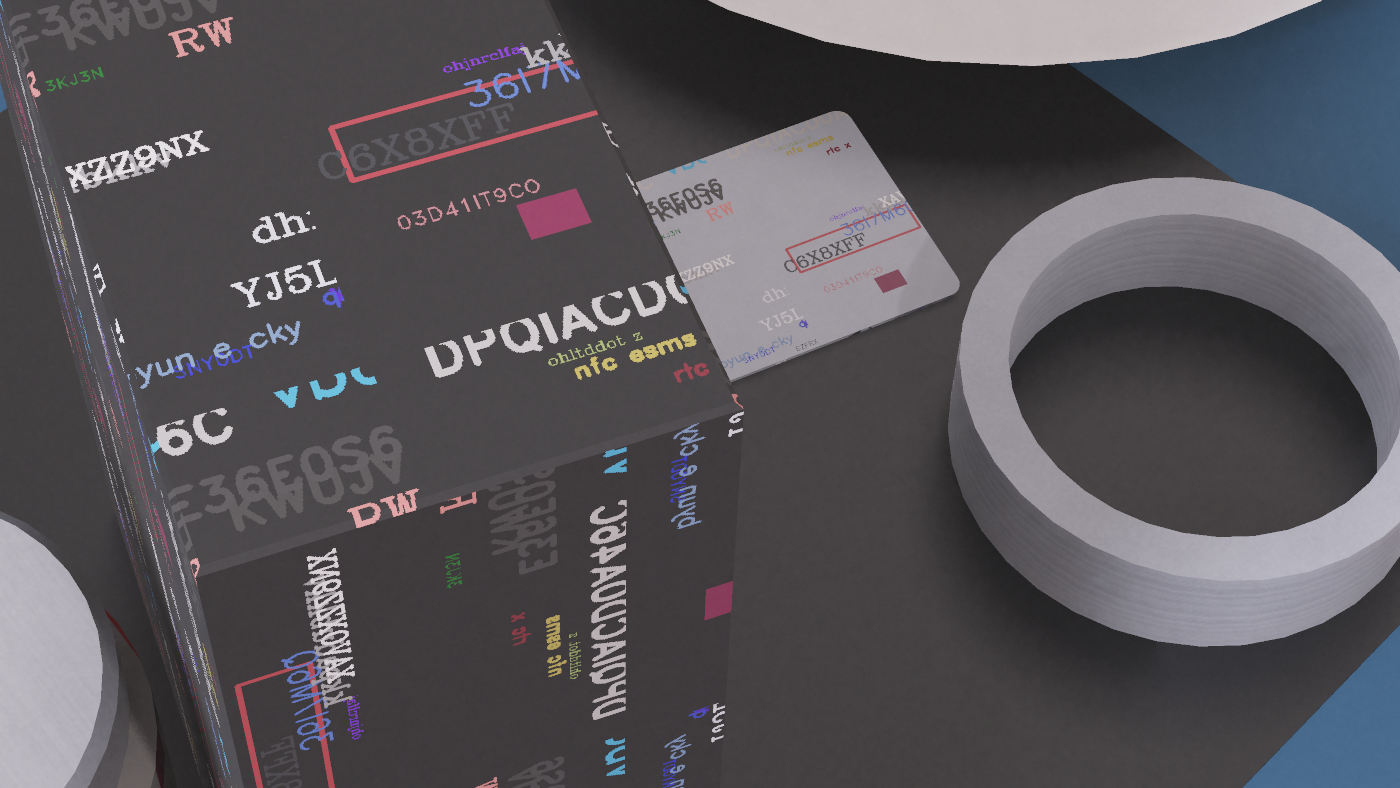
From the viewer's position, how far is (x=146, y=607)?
54.1cm

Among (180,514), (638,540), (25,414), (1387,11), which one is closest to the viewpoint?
(180,514)

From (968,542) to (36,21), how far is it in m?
0.257

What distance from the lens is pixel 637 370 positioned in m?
0.327

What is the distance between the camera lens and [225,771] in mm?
395

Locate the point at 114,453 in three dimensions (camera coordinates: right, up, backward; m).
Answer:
(-0.092, -0.009, -0.454)

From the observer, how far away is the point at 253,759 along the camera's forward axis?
34.6cm

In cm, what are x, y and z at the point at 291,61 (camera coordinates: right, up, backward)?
(-5.0, 4.0, -35.2)

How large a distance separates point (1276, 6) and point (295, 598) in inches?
13.95

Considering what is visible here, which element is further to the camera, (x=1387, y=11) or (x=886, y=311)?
(x=1387, y=11)

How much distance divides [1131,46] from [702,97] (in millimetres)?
92

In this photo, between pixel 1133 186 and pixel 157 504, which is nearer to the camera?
pixel 157 504

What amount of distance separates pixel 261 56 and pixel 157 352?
0.045 meters

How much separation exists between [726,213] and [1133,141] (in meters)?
0.090

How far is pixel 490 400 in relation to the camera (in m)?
0.324

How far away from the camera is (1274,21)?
0.641 m

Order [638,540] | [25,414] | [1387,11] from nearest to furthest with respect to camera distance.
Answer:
[638,540] < [25,414] < [1387,11]

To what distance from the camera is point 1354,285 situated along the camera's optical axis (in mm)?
570

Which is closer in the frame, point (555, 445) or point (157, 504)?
point (555, 445)

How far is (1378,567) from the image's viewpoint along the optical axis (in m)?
0.550

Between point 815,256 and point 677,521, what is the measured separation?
26.5cm

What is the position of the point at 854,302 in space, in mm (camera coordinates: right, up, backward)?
(32, 19, -593)

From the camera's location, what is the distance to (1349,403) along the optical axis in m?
0.582
